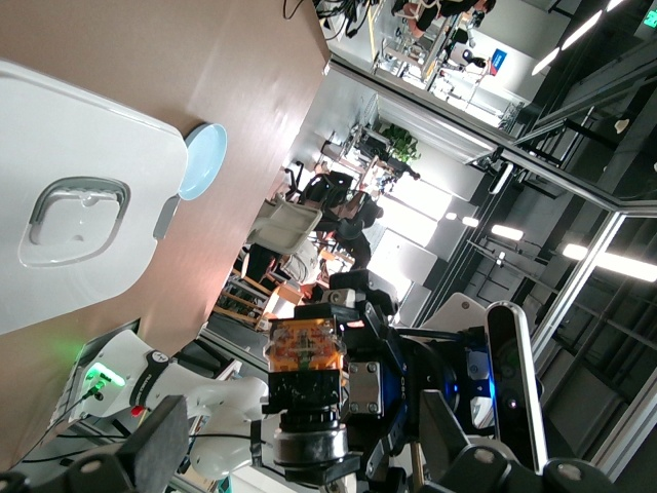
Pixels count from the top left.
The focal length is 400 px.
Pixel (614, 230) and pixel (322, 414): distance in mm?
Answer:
1478 millimetres
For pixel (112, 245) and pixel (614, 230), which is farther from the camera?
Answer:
pixel (614, 230)
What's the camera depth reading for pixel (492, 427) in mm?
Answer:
239 millimetres
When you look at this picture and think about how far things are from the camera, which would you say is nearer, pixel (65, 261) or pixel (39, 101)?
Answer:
pixel (39, 101)
